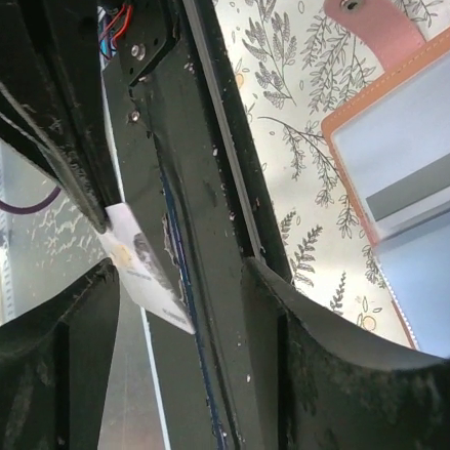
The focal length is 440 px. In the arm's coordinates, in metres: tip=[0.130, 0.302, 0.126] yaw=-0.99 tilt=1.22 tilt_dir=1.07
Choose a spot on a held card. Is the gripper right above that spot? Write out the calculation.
Held card: at (149, 266)
Going straight down, the gripper lands at: (371, 259)
Gap right in the image ≈ -0.024 m
Gap up in the image ≈ -0.001 m
Image right, in the arm's axes = (cos(yaw), sin(yaw)) = (cos(-0.99), sin(-0.99)) = (0.549, -0.836)
Image up, in the arm's axes = (-sin(yaw), cos(yaw)) = (0.836, 0.549)
Move = gap right · image right + gap up · image up = -0.024 · (0.549, -0.836) + (-0.001) · (0.836, 0.549) = (-0.014, 0.020) m
New position = tip + move = (0.130, 0.302) + (-0.014, 0.020) = (0.116, 0.322) m
Length of the move = √((-0.014)² + 0.020²) = 0.024 m
Lined up (within 0.02 m)? 0.024 ≥ 0.02, so no
